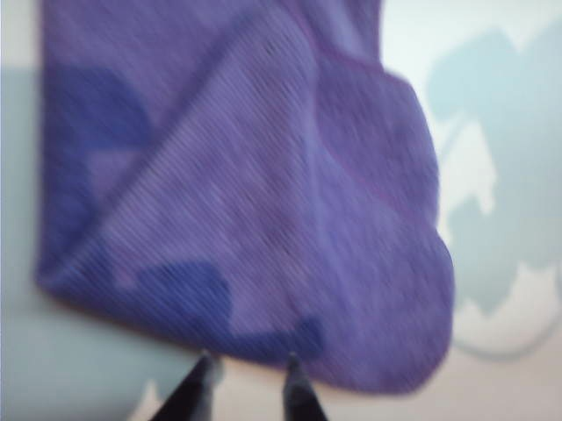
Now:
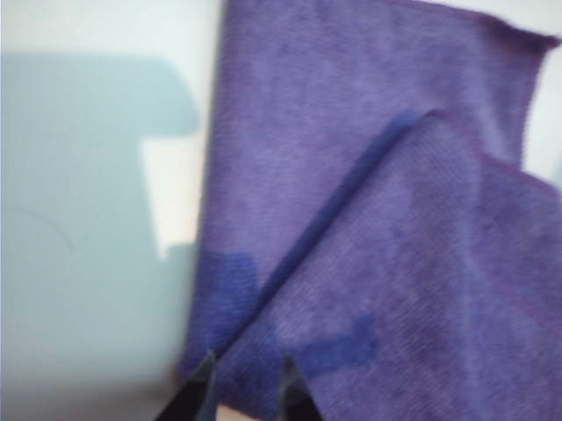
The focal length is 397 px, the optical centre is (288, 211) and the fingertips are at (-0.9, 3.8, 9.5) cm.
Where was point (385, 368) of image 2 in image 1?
[242, 255]
